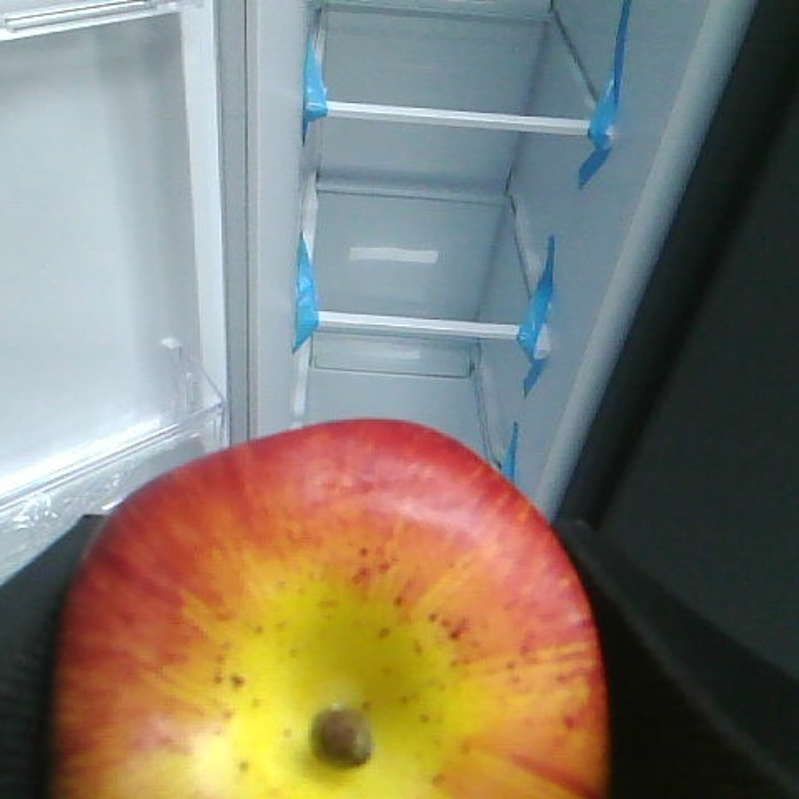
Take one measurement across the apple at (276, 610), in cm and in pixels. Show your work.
Physical size ≈ 5.8 cm
Edge pixels: (67, 610), (588, 610)
Apparent size = 588 - 67 = 521 px
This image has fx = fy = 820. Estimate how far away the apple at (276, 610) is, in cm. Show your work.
Depth = focal length * physical size / apparent size = 820 * 5.8 / 521 = 9.1 cm
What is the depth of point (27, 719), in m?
0.086
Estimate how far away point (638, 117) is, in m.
0.739
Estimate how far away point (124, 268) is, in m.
0.612
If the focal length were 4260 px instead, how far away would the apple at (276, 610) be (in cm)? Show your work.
Depth = focal length * physical size / apparent size = 4260 * 5.8 / 521 = 47.4 cm
